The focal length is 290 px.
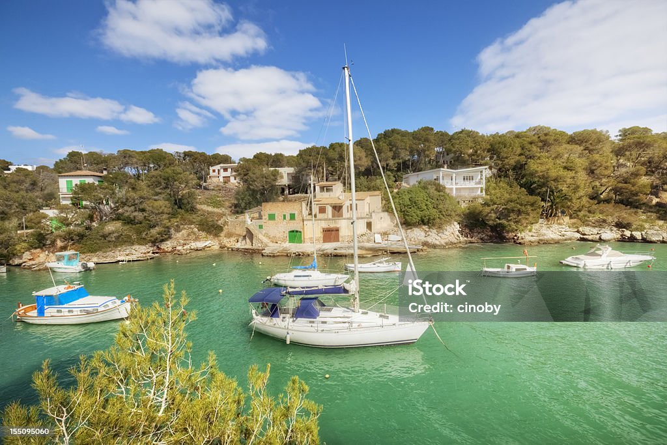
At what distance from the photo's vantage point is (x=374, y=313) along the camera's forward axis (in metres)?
14.9

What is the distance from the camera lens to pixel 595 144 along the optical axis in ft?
177

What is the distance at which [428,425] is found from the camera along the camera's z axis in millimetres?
9766

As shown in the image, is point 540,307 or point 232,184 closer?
point 540,307

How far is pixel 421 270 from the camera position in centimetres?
2755

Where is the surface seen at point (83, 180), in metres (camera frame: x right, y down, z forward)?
(-42.07, -7.13, 48.91)

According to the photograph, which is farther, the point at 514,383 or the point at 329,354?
the point at 329,354

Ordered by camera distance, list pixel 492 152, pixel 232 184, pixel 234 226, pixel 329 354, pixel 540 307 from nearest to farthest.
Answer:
pixel 329 354 → pixel 540 307 → pixel 234 226 → pixel 492 152 → pixel 232 184

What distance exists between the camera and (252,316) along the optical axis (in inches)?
687

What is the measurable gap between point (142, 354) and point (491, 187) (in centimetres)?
5411

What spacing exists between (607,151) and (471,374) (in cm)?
5735

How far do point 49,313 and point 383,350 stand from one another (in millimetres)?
20203

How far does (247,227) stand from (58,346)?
27.7 m

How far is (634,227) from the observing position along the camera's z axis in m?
38.9

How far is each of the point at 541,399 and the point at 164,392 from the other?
41.2 feet

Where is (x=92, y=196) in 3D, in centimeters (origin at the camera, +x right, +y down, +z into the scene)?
(-3267, -353, 3931)

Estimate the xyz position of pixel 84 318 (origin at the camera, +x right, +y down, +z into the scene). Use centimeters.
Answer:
(-1527, 587, 1780)

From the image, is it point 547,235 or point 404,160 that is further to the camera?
point 404,160

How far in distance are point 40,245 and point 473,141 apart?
2752 inches

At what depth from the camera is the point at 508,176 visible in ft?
171

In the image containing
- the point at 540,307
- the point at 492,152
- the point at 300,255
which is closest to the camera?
the point at 540,307

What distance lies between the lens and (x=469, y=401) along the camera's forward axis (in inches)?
423

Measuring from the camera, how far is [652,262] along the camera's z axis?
90.2 ft
